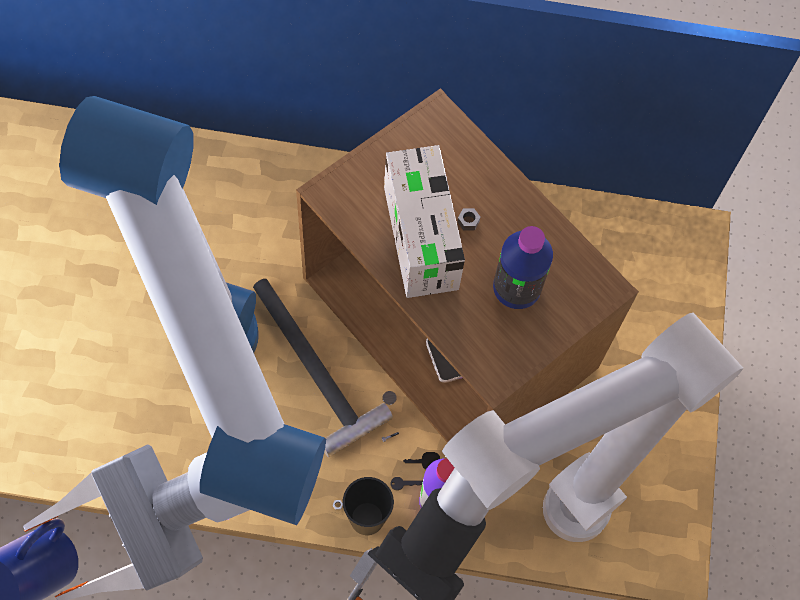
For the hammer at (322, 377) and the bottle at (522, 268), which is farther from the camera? The hammer.
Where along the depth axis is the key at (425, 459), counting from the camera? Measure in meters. 1.83 m.
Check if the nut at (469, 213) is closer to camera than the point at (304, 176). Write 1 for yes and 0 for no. 1
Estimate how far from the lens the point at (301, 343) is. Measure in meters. 1.87 m.
